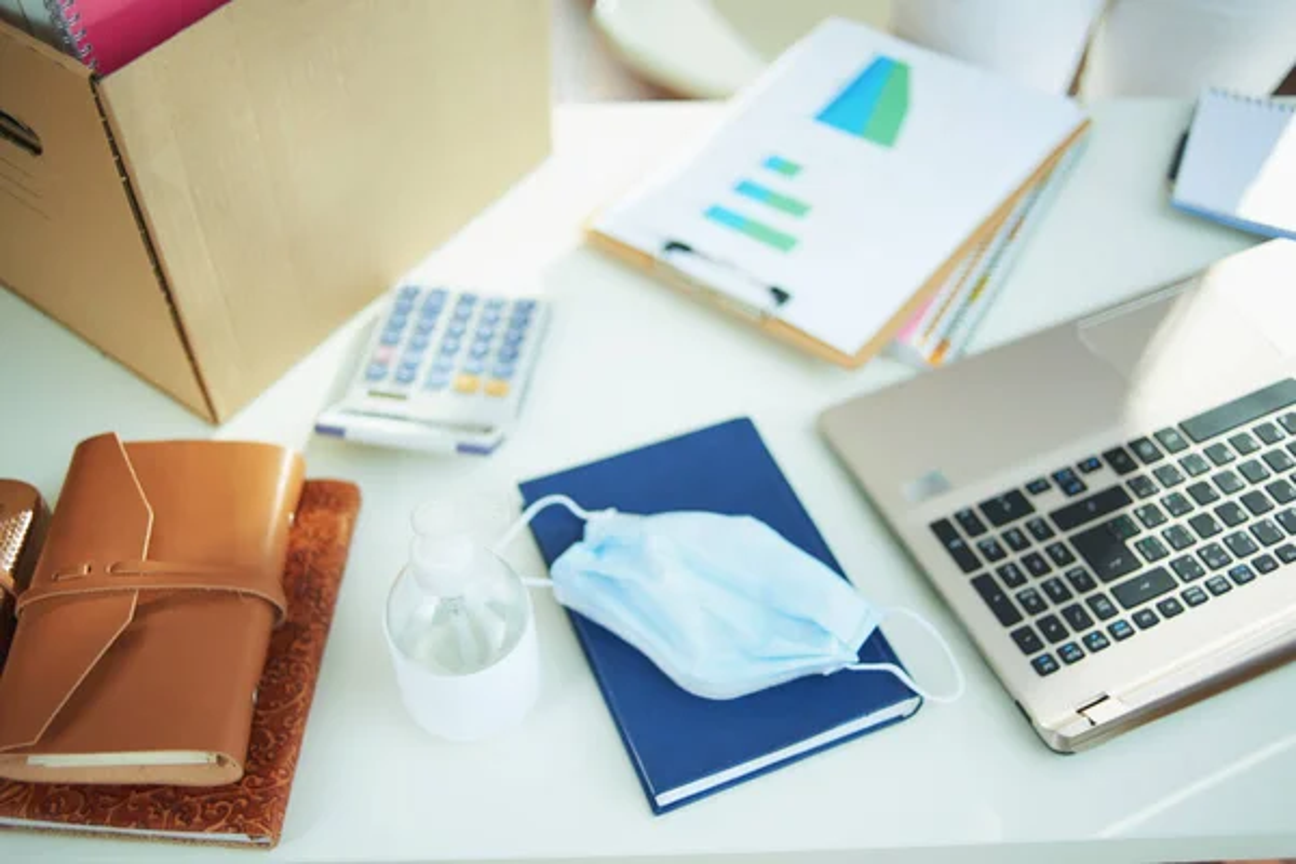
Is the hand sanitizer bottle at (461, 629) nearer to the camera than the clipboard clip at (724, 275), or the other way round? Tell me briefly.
The hand sanitizer bottle, by the look of it.

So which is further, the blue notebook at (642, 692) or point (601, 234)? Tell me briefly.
Point (601, 234), by depth.

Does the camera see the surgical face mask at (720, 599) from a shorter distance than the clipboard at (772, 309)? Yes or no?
yes

